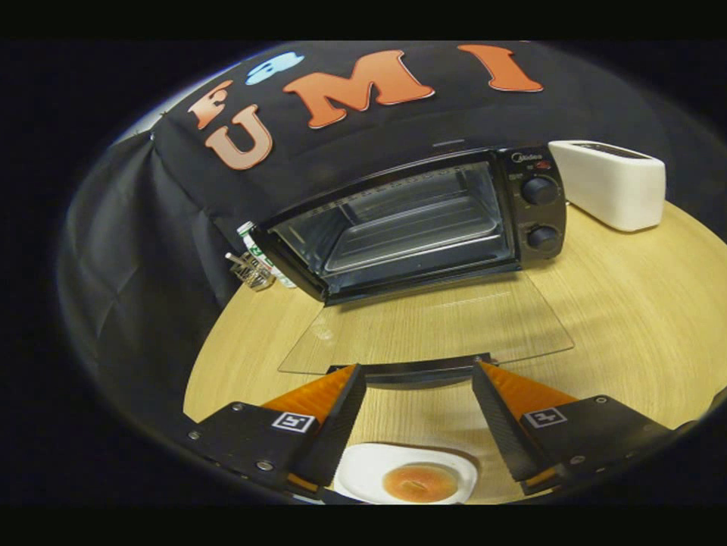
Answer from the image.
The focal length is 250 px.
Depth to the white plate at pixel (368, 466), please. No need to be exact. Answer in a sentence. The camera is separated from the white plate at pixel (368, 466) by 17 centimeters.
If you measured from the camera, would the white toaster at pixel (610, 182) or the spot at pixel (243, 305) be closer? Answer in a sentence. Checking the white toaster at pixel (610, 182) against the spot at pixel (243, 305), the one with less depth is the white toaster at pixel (610, 182).
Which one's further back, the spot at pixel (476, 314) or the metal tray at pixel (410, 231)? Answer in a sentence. Of the spot at pixel (476, 314) and the metal tray at pixel (410, 231), the camera is farther from the metal tray at pixel (410, 231).
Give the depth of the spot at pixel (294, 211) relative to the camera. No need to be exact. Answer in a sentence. The distance from the camera to the spot at pixel (294, 211) is 28 centimeters.
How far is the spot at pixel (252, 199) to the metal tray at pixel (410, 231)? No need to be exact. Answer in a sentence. Between the spot at pixel (252, 199) and the metal tray at pixel (410, 231), the distance is 69 centimeters.
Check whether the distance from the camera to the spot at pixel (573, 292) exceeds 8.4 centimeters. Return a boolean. True
